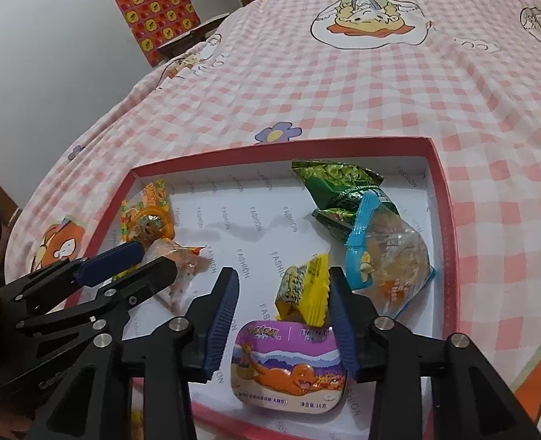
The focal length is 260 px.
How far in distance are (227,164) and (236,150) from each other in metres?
0.017

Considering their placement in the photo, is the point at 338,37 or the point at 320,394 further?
the point at 338,37

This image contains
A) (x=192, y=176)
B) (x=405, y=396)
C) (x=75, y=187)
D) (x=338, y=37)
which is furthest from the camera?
(x=338, y=37)

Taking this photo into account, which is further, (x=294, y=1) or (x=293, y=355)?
(x=294, y=1)

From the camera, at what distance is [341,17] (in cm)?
45.3

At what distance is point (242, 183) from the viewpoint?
8.36 inches

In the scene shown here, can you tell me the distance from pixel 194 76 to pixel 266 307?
1.773 ft

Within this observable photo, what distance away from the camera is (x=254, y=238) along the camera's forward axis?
7.01 inches

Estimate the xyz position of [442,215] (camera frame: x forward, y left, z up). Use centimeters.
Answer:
(11.7, -9.0, 0.2)

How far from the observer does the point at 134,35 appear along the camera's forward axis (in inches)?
56.46

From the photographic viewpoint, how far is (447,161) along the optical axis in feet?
0.516

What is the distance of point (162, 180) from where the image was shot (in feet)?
0.760

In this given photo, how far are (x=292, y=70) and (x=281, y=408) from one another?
415 mm

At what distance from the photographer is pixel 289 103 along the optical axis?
0.951ft

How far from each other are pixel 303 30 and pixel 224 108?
1.070 feet

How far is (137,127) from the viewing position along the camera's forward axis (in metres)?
0.428

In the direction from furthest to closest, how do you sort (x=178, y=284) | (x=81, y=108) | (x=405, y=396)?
(x=81, y=108) → (x=178, y=284) → (x=405, y=396)

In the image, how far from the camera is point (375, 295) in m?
0.106

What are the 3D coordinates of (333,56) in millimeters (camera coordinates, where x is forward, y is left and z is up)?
(349, -97, 257)

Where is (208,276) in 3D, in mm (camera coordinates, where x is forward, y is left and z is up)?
(175, 43, -39)

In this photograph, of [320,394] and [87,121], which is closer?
[320,394]

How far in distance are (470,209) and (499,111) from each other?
0.141m
